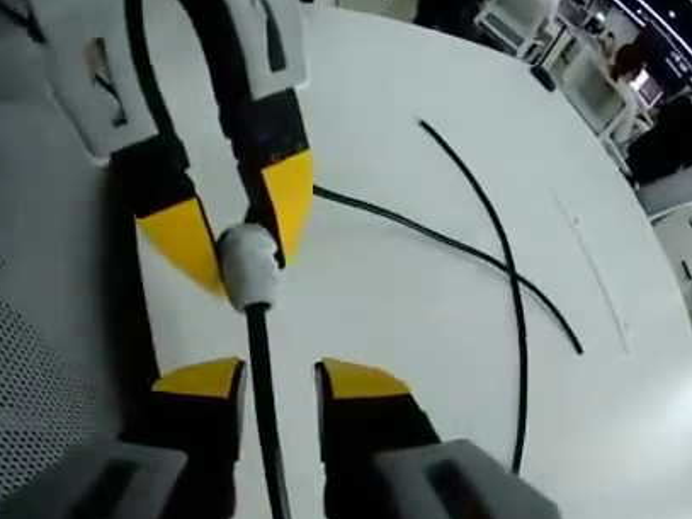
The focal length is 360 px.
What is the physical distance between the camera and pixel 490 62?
0.74m

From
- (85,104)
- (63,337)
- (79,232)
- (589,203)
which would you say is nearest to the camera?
(85,104)

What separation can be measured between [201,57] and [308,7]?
0.29m

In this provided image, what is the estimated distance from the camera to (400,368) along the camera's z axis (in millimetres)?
260

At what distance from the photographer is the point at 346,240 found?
0.968ft

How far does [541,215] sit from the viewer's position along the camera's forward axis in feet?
1.50

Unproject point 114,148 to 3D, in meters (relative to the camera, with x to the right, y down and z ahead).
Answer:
(-0.066, -0.030, 0.084)

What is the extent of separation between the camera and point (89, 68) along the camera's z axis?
6.8 centimetres

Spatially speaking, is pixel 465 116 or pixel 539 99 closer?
pixel 465 116

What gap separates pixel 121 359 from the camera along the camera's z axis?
0.605 feet

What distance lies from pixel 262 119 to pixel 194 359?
158mm

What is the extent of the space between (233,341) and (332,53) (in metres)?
0.41

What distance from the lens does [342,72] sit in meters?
0.43

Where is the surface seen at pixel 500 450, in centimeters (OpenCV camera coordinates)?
(13.8, 16.6, 26.0)

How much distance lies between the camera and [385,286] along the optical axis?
0.949 ft

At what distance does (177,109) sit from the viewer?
287 mm

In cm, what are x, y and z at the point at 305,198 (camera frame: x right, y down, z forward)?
(-1.5, -2.3, 13.2)

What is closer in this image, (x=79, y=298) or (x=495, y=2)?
(x=79, y=298)

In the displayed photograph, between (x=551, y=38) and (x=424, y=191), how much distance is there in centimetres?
363.6

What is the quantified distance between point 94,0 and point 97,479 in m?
0.11

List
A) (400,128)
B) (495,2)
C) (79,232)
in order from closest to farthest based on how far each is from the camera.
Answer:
1. (79,232)
2. (400,128)
3. (495,2)

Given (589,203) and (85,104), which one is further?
(589,203)

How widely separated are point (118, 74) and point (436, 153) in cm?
38.8
